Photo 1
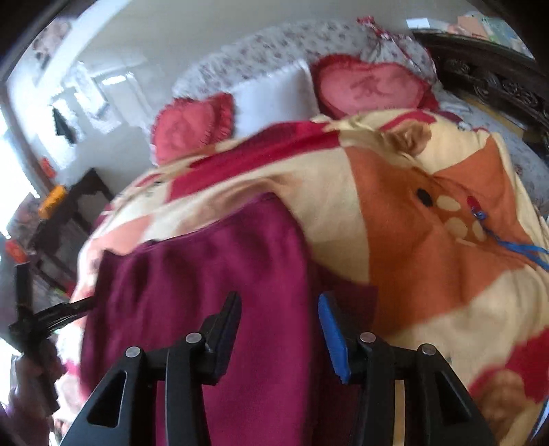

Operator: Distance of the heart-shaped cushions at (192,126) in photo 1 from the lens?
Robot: 61.6 cm
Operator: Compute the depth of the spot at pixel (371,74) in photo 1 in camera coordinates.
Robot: 47.6 cm
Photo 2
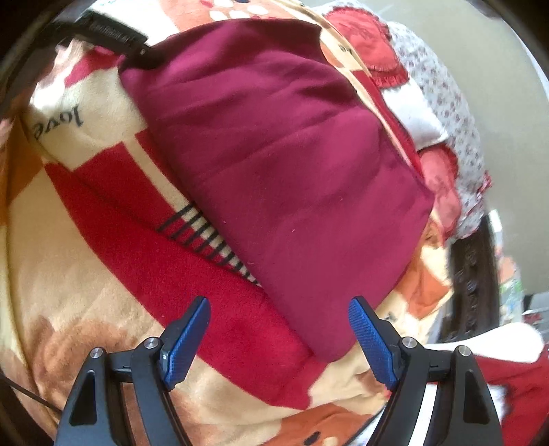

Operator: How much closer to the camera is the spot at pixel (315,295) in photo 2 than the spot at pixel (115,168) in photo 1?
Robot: 107.8 cm
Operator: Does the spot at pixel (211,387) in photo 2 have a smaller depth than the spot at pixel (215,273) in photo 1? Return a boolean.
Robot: True
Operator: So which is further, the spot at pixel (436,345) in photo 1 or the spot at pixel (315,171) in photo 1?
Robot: The spot at pixel (315,171) in photo 1
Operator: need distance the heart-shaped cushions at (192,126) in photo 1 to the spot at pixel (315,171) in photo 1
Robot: 60.2 cm
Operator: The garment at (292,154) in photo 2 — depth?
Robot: 17.3 cm
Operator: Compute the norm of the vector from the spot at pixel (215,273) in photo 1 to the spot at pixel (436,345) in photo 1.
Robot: 20.1 cm
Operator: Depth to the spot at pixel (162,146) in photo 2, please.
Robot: 12.6 cm
